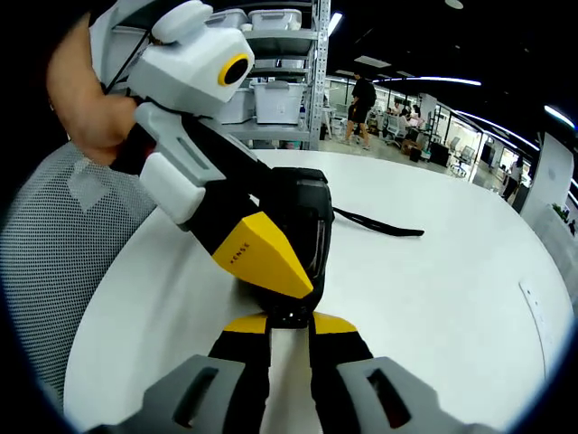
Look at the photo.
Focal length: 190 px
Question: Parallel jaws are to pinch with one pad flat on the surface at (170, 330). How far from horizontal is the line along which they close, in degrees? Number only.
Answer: 90

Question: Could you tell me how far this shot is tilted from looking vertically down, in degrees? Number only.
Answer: 55

